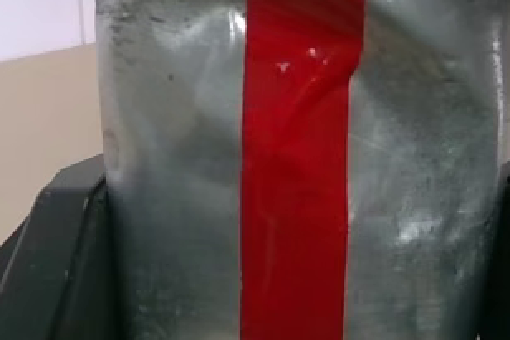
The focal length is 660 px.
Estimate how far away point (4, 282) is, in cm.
6.7
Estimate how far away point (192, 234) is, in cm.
7.2
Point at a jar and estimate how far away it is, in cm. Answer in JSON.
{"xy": [302, 183], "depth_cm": 6.7}
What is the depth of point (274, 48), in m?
0.064
